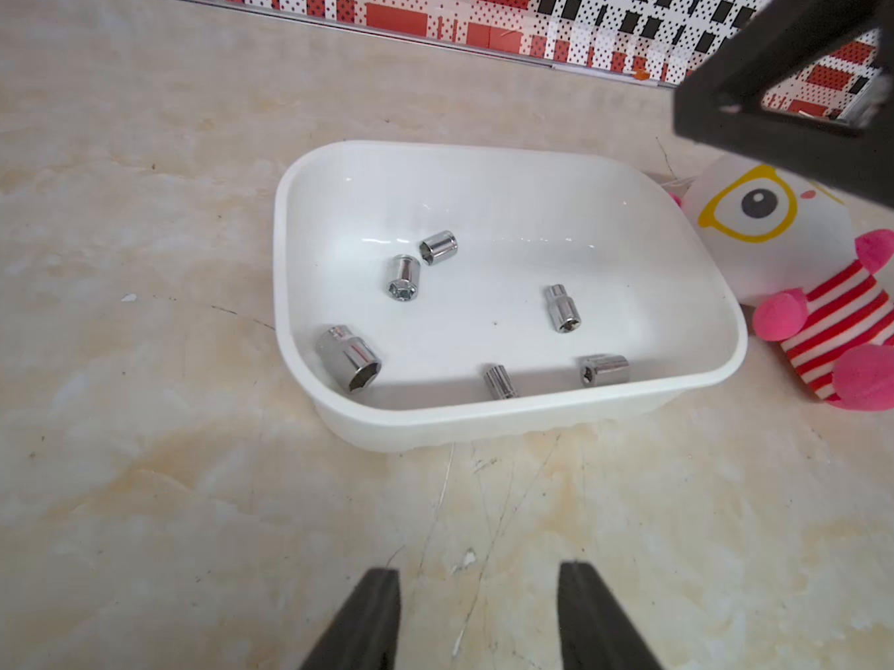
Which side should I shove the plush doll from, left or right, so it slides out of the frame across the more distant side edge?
Right
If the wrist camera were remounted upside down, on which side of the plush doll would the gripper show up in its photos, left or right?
Right
